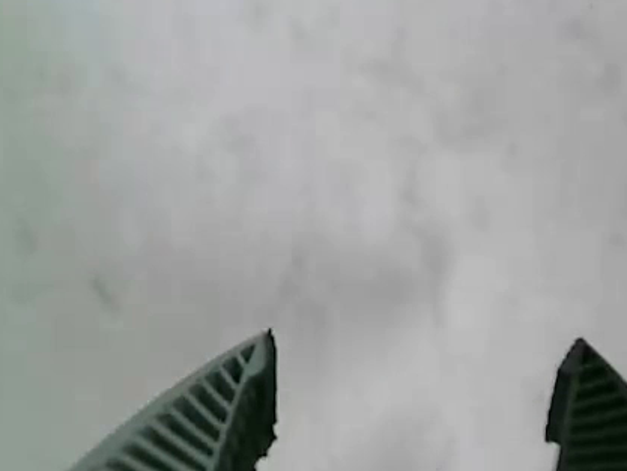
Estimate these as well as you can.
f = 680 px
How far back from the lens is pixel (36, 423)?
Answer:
16.7 centimetres
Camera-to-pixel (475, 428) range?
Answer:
15.2 centimetres
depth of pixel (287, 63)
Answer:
15.3 centimetres
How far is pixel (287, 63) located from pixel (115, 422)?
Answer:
9.4 centimetres
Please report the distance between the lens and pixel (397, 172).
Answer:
15.2 centimetres
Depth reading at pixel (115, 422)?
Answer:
16.4 centimetres
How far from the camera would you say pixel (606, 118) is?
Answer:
14.6 centimetres
